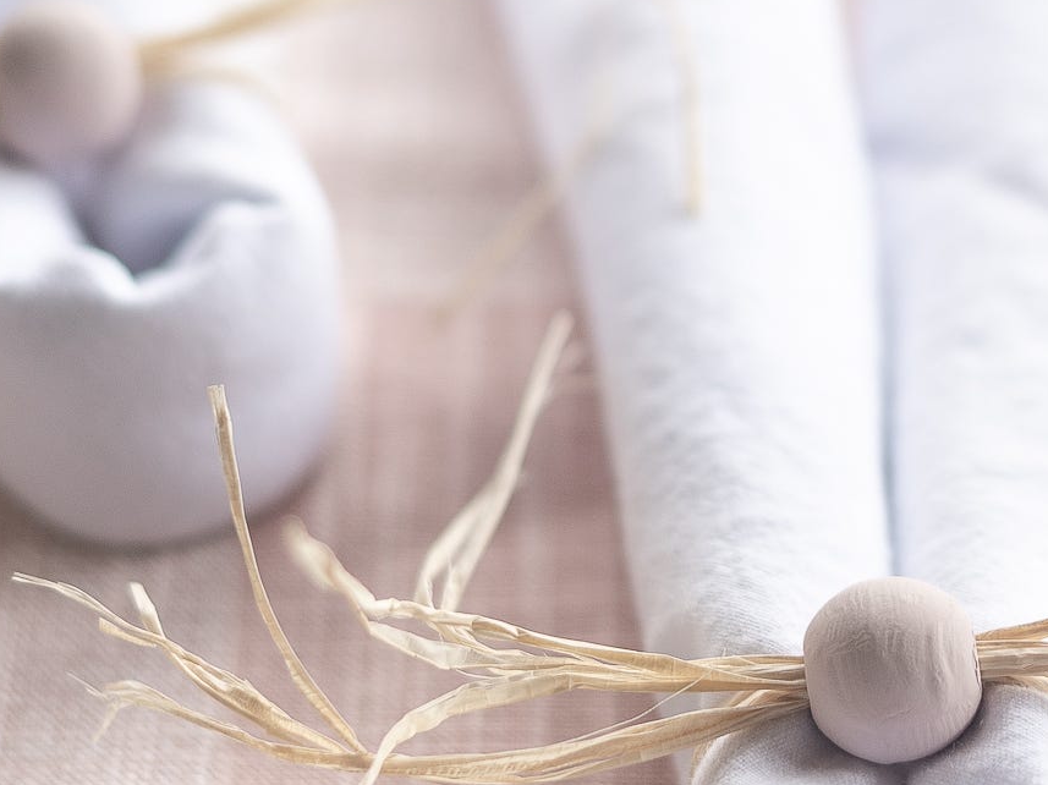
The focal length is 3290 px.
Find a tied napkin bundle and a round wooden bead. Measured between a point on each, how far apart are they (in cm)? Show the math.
Tied napkin bundle: pixel (903, 363), depth ≈ 39.5 cm
Round wooden bead: pixel (890, 670), depth ≈ 33.6 cm
Offset in the image plane ≈ 3.0 cm
Depth offset = 39.5 - 33.6 = 5.9 cm
Distance = √(offset in the image plane² + depth offset²) = √(3.0² + 5.9²) = 6.6 cm
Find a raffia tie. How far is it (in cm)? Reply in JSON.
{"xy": [1009, 657], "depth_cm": 34.5}
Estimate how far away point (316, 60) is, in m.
0.467
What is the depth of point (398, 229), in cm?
44.5
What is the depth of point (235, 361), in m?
0.381
